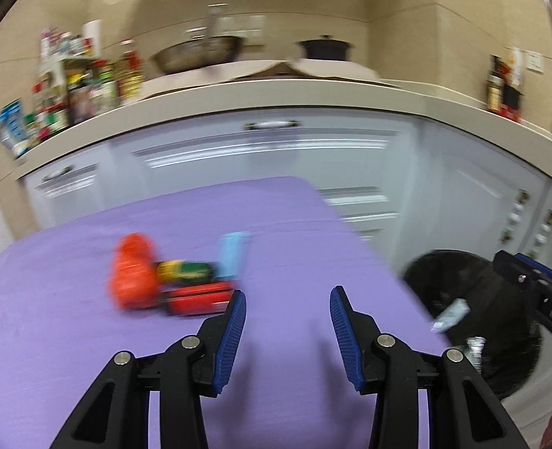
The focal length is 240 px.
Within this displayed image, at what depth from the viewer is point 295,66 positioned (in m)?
0.46

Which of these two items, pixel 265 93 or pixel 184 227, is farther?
pixel 265 93

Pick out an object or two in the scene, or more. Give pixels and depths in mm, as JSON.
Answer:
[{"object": "purple cloth", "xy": [284, 383], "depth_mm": 129}, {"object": "red pack", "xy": [198, 301], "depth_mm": 169}, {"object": "pale blue strip", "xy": [232, 253], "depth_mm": 220}, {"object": "small bottle", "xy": [184, 270], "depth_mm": 194}, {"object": "orange wad", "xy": [134, 275], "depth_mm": 170}]

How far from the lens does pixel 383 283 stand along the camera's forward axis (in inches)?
7.81

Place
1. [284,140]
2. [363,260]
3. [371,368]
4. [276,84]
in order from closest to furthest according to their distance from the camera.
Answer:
[371,368], [363,260], [276,84], [284,140]

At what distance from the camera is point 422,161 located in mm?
569

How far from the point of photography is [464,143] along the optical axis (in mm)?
397

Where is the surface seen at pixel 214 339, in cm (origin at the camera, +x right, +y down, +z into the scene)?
(-2.3, 4.2, 7.9)

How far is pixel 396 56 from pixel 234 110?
0.72m

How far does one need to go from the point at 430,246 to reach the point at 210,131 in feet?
2.13

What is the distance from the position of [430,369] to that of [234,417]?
0.385 feet

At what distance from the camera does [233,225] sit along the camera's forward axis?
11.27 inches

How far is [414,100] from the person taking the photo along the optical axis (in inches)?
18.68

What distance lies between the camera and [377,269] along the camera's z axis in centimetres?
21.4

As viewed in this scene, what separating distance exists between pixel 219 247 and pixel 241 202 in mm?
101

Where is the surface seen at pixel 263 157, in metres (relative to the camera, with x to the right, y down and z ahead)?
(-0.030, -0.155, 0.540)

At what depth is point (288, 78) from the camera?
0.48 metres

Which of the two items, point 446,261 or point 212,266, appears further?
point 446,261
